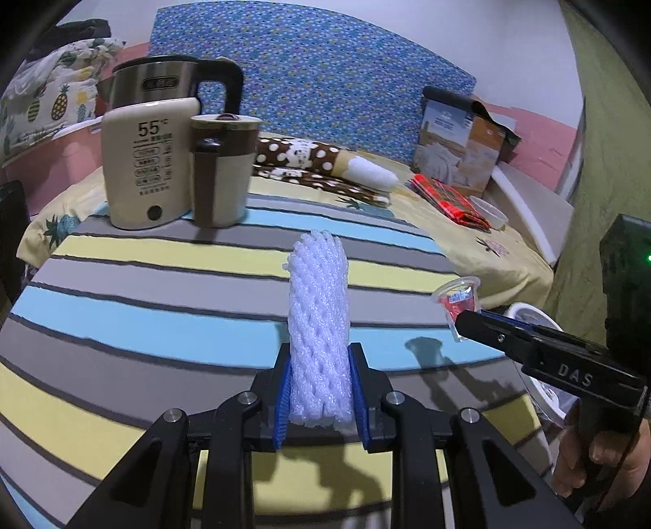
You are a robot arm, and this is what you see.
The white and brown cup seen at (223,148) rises thirteen centimetres from the tabletop.
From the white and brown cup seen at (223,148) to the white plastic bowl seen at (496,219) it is one hundred twenty-one centimetres.
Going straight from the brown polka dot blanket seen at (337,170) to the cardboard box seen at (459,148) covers seventy-eight centimetres.
